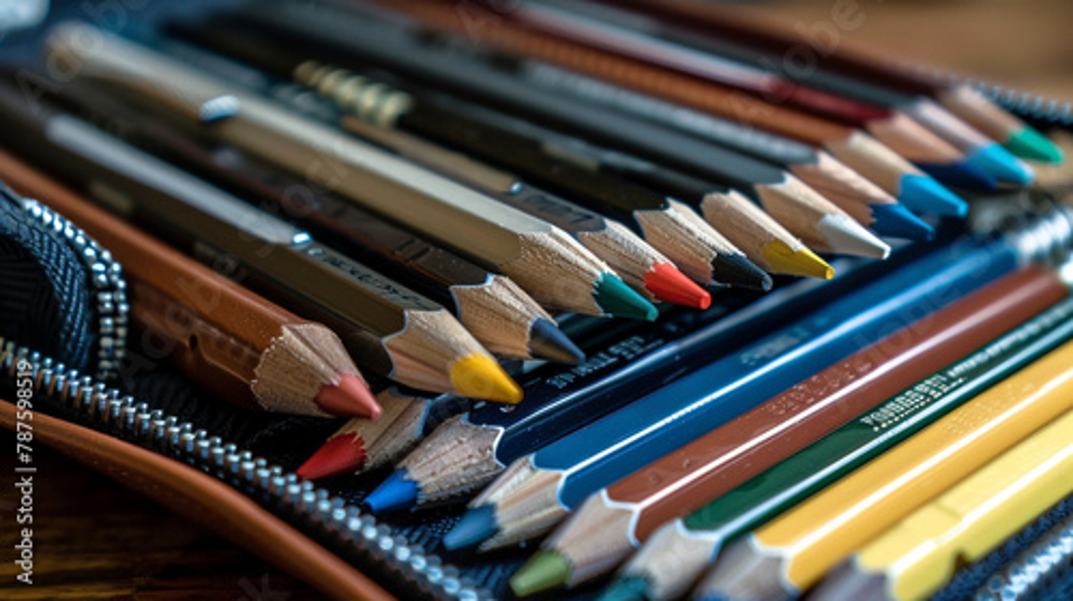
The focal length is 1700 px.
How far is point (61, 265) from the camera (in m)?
0.24
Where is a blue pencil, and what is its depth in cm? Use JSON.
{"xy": [724, 391], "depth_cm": 23.2}
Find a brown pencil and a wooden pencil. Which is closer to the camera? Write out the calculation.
Brown pencil: pixel (775, 428), depth ≈ 22.4 cm
Wooden pencil: pixel (608, 132), depth ≈ 27.8 cm
Comparison: 22.4 < 27.8
Closer to the camera: brown pencil
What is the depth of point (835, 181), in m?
0.26
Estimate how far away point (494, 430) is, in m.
0.22
